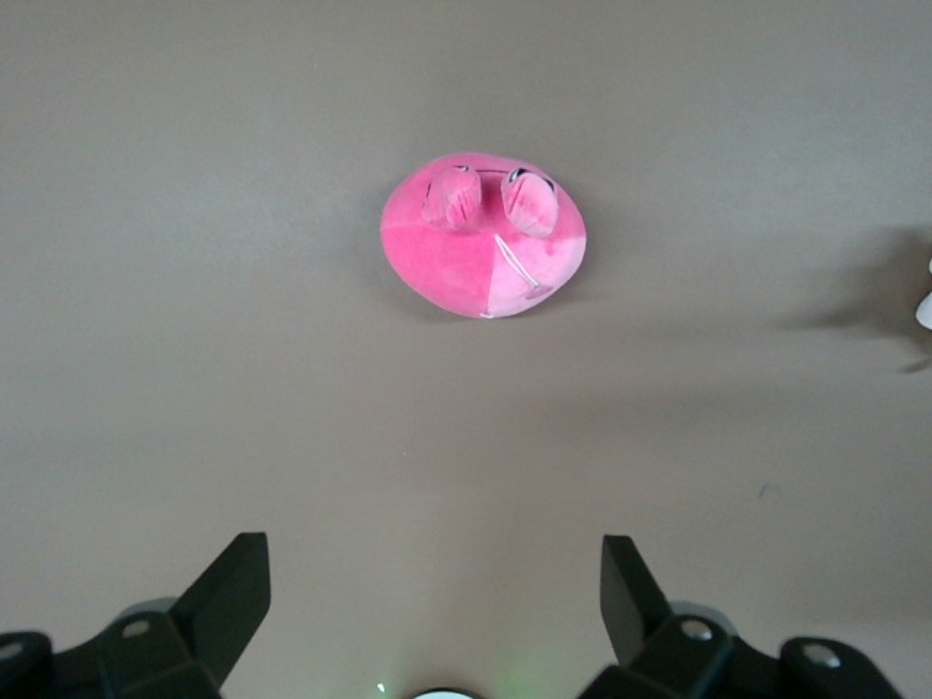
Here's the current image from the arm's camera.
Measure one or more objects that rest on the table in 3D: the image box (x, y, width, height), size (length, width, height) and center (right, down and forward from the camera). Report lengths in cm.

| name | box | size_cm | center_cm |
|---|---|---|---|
| pink plush toy | [382, 153, 203, 164] | [16.6, 13.7, 18.3] | [1.2, -9.9, 51.2] |

